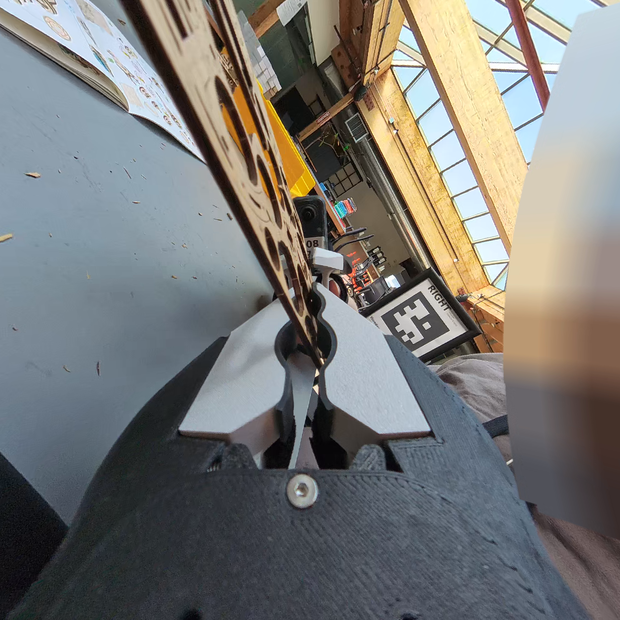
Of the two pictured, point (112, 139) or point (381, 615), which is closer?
point (381, 615)

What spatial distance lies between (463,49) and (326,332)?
520.8cm

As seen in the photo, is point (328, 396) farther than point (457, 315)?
No

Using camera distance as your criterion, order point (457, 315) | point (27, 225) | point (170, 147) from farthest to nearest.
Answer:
point (457, 315) > point (170, 147) > point (27, 225)

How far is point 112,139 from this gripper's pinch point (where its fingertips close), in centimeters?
20.1

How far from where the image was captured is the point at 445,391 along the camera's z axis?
0.075 m

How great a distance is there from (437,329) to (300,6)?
514.8cm

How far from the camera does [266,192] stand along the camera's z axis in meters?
0.081

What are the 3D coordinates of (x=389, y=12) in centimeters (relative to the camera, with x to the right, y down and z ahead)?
(151.6, -566.2, 495.5)

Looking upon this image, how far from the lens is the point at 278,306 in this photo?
0.372 ft

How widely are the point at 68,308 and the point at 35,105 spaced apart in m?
0.139

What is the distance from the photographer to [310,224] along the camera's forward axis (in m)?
0.324

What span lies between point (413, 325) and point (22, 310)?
864mm

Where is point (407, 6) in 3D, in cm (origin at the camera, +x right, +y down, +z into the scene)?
(127.8, -398.0, 341.6)

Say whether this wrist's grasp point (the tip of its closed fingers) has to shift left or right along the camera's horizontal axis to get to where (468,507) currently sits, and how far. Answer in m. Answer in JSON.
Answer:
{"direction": "right", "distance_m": 0.031}

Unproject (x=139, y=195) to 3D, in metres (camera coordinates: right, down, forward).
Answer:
(-0.131, -0.088, 0.200)

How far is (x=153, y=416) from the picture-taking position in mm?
68

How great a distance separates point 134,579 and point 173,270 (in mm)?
183

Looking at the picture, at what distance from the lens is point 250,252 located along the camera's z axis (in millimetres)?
344

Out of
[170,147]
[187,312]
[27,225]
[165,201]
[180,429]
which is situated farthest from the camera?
[170,147]

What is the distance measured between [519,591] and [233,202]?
3.19 inches

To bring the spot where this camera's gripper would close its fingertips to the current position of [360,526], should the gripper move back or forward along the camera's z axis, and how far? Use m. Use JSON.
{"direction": "back", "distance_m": 0.107}

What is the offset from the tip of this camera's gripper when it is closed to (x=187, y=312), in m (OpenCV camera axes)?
(-0.086, 0.016, 0.031)

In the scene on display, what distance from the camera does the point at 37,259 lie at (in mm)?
116

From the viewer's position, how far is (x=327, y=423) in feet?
0.241

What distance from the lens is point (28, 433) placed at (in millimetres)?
88

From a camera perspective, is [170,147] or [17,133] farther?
[170,147]
